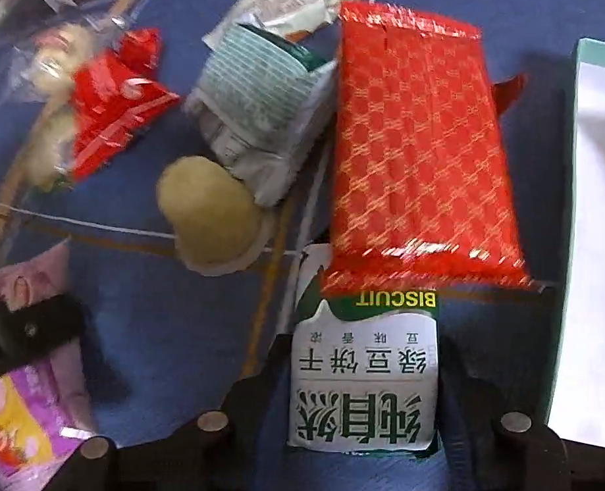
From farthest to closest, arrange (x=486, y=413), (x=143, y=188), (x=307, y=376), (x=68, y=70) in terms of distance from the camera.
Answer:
(x=68, y=70)
(x=143, y=188)
(x=307, y=376)
(x=486, y=413)

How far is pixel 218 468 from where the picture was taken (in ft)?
0.22

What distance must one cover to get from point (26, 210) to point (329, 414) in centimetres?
23.7

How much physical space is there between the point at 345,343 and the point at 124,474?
0.217 feet

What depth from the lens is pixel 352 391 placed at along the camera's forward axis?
10.1cm

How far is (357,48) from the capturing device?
13.2cm

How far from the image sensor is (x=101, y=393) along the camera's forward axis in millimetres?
161

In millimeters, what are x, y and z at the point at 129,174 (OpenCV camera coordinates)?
(-95, -37, 203)

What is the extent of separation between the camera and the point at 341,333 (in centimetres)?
10.8

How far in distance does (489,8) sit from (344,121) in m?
0.15

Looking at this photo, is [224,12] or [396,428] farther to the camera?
[224,12]

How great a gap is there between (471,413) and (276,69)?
13.3cm

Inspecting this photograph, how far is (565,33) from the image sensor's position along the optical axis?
0.539 feet

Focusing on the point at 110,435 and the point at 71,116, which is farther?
the point at 71,116

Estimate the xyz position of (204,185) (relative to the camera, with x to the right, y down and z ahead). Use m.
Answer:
(-0.036, -0.021, 0.143)

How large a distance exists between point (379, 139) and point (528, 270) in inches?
2.93

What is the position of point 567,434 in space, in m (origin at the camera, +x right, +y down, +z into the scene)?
(0.088, 0.066, 0.105)

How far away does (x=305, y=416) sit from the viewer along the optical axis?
10.0cm

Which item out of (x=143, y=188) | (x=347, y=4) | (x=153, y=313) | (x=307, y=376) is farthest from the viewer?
(x=143, y=188)

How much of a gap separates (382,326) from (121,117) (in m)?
0.16

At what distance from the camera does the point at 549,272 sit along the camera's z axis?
129 mm

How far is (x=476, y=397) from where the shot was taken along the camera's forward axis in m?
0.08
